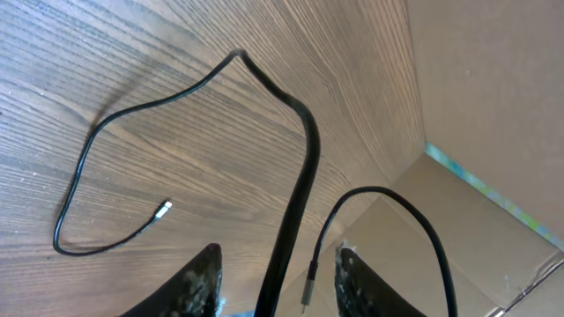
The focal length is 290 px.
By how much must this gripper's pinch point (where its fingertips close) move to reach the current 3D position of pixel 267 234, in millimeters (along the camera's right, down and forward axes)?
(-35, 142, 569)

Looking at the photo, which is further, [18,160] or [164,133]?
[164,133]

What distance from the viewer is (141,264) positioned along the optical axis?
1.517ft

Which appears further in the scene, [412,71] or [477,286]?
[477,286]

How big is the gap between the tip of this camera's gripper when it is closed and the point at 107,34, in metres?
0.249

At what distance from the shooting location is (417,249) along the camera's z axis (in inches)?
35.18

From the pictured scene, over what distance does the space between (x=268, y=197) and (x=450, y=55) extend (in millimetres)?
400

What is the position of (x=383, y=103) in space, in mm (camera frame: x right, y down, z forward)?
(209, -115, 593)

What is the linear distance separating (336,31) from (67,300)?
0.546m

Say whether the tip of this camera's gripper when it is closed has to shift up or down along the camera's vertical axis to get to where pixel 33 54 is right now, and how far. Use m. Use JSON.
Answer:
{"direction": "up", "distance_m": 0.115}

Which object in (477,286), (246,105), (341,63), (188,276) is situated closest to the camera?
(188,276)

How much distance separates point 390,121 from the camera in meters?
0.663

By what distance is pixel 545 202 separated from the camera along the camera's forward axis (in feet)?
2.058

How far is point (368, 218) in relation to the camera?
0.988 m

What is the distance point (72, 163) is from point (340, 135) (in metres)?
0.437

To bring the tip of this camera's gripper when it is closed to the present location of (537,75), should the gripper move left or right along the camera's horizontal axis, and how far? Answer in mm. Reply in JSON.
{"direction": "right", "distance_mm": 329}

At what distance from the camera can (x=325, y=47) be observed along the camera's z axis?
0.397 meters

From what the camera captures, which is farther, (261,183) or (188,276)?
(261,183)

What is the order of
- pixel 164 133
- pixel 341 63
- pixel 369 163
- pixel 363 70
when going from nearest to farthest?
pixel 164 133
pixel 341 63
pixel 363 70
pixel 369 163

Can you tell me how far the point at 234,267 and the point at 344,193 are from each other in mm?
339

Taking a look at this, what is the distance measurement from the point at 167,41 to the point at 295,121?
23.7 centimetres

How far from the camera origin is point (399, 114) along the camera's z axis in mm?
668

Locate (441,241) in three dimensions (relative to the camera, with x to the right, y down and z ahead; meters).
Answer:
(0.485, 0.254, 0.872)

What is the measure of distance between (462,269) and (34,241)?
3.206 feet

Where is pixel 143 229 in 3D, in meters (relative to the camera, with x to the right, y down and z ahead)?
(-0.203, 0.102, 0.413)

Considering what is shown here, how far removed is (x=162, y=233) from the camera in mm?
444

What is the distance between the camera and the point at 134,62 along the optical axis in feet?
0.871
